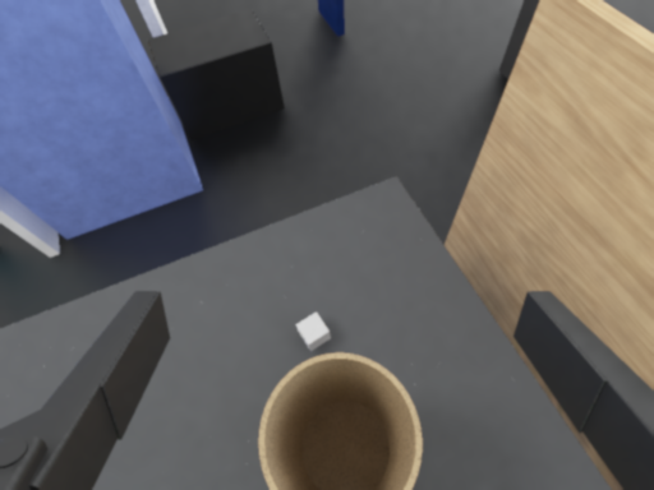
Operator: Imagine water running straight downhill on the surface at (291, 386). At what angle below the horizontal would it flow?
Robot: roughly 88°
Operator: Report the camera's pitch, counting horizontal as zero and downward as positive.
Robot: roughly 60°
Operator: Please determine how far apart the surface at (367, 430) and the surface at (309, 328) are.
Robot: roughly 0.120 m
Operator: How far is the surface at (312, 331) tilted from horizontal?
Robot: roughly 1°
